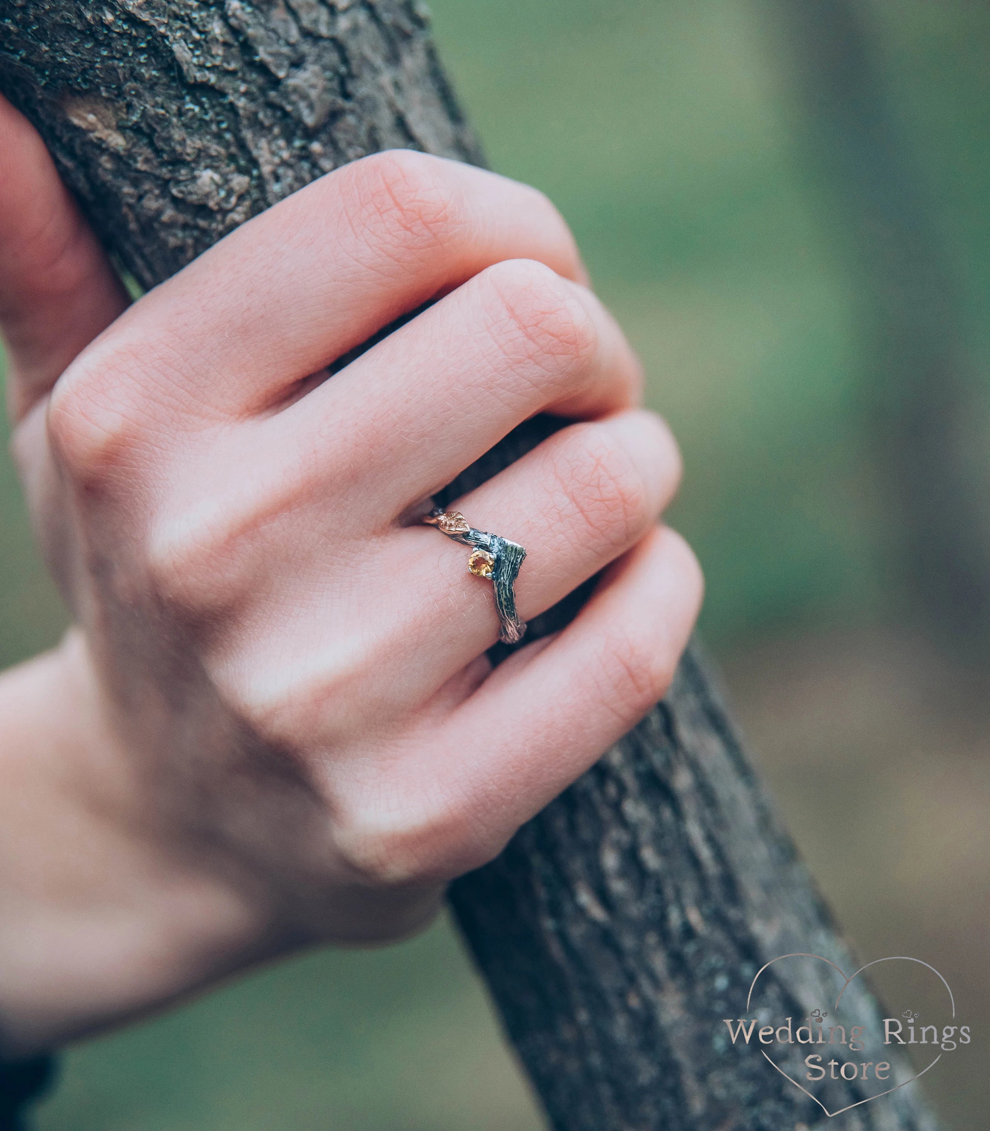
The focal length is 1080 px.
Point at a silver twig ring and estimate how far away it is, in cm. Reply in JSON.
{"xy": [488, 566], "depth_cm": 12.8}
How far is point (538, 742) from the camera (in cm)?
13.1
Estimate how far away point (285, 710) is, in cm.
12.9
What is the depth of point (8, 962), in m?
0.160
